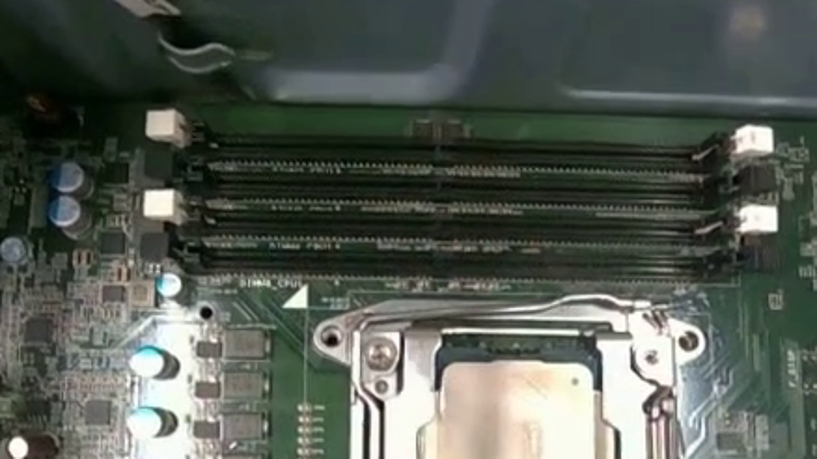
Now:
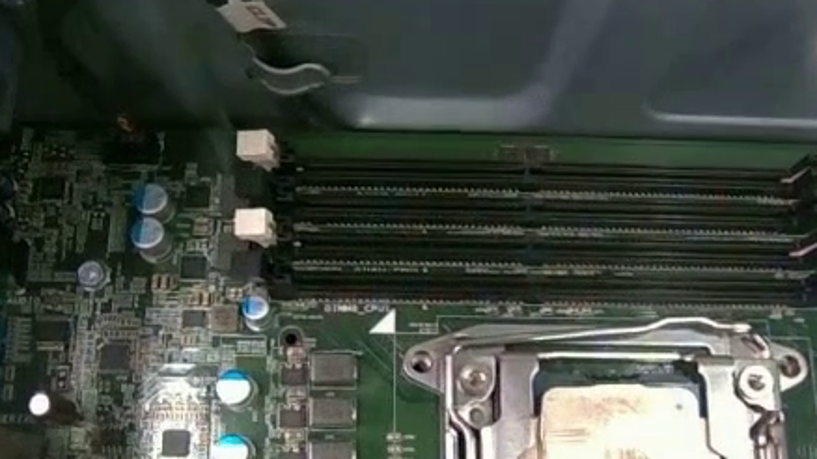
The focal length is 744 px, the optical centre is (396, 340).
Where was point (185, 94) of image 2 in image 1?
[98, 71]
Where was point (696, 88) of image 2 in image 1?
[604, 67]
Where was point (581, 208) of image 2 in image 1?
[492, 184]
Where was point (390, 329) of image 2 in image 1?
[303, 304]
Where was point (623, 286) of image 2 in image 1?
[531, 262]
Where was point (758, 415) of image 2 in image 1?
[652, 388]
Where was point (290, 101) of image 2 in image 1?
[204, 78]
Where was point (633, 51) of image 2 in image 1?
[532, 34]
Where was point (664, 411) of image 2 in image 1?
[561, 385]
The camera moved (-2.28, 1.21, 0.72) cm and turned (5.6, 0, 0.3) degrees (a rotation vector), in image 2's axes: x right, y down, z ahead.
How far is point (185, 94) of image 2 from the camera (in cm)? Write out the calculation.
In image 1: (98, 71)
Lens distortion: small
Corrected for the turn = (98, 71) rotated by (-5.6, 0, -0.3) degrees = (106, 152)
Shift in x = 106 - 185 = -79 px
Pixels from centre = 106 - 396 = -290 px
Depth = (focal length · move right - pixels from centre · move ahead) / shift = (744 · (-2.28) - (-290) · 0.72) / (-79) = (-1696.32 - (-208.8)) / (-79) = -1487.52 / (-79) = 18.8 cm
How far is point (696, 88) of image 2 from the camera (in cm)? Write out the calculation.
In image 1: (604, 67)
Lens distortion: small
Corrected for the turn = (604, 67) rotated by (-5.6, 0, -0.3) degrees = (597, 146)
Shift in x = 597 - 696 = -99 px
Pixels from centre = 597 - 396 = 201 px
Depth = (focal length · move right - pixels from centre · move ahead) / shift = (744 · (-2.28) - 201 · 0.72) / (-99) = (-1696.32 - 144.72) / (-99) = -1841.04 / (-99) = 18.6 cm
